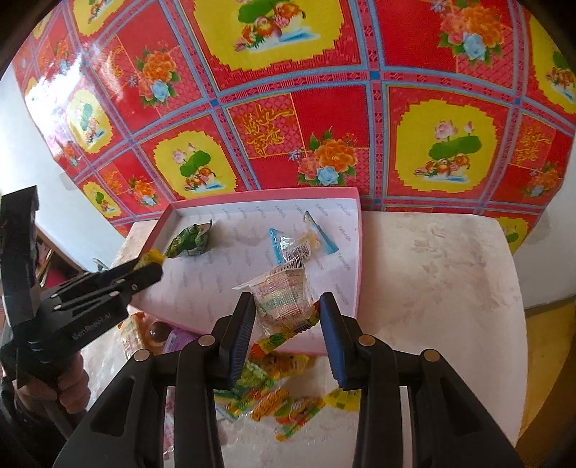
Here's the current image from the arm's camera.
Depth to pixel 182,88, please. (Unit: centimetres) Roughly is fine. 16cm
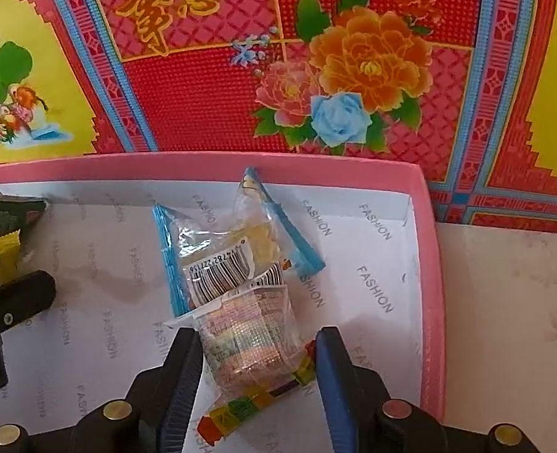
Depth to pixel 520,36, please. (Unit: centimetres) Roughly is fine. 9cm
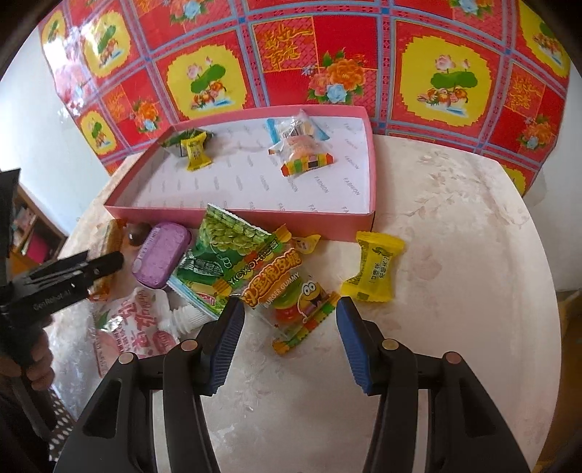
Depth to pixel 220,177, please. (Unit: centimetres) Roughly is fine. 22cm
